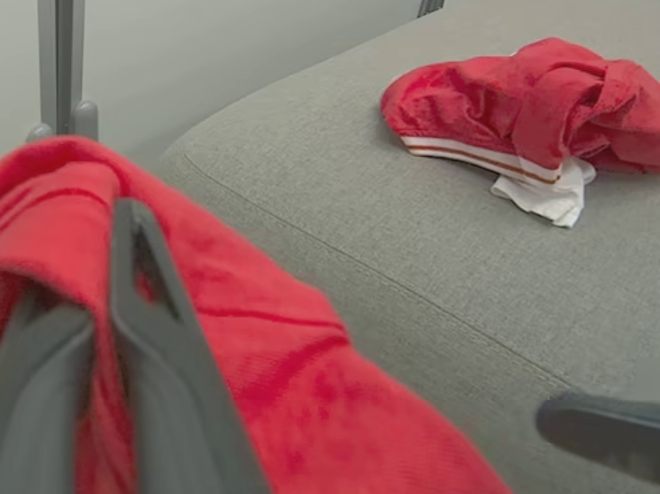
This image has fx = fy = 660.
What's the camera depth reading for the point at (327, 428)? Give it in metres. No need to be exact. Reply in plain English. The camera sees the point at (327, 428) at a depth of 0.10 m.
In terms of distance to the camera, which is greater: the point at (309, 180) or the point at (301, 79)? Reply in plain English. Of the point at (309, 180) and the point at (301, 79), the one sitting further away is the point at (301, 79).
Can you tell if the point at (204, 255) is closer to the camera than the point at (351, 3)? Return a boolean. True
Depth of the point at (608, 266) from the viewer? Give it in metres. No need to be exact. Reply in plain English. The distance from the camera to the point at (608, 266) is 0.49 m.
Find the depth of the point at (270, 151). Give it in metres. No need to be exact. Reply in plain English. The point at (270, 151) sits 0.55 m from the camera.
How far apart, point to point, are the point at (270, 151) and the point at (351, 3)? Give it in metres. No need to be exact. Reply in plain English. The straight-line distance between the point at (270, 151) and the point at (351, 3) is 0.82 m.
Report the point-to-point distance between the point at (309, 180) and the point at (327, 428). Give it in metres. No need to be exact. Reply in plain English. The Euclidean distance from the point at (309, 180) to the point at (327, 428) measures 0.44 m.
